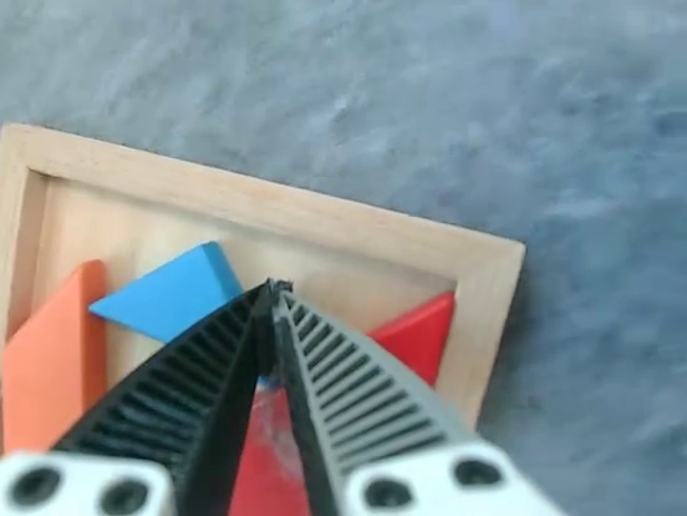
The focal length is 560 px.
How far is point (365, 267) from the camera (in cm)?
13.8
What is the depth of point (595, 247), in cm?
12.2
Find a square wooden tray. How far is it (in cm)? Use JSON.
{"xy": [265, 198], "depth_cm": 14.0}
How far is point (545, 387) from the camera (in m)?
0.127
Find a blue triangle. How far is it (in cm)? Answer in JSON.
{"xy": [171, 293], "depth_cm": 14.7}
